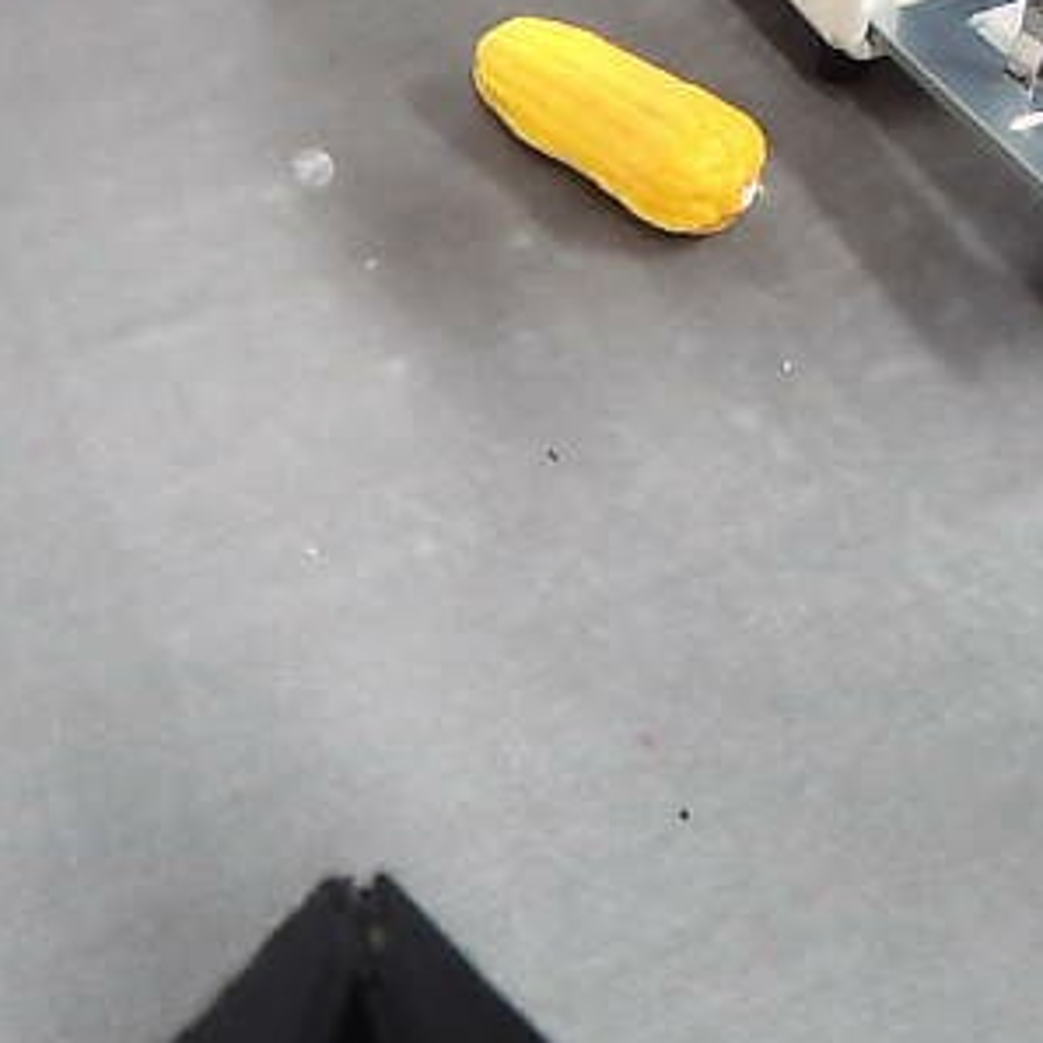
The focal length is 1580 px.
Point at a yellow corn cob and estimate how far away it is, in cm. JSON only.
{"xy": [659, 141], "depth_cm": 53.7}
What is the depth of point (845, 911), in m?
0.40
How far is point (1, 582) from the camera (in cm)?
49.2
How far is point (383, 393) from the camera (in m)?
0.53
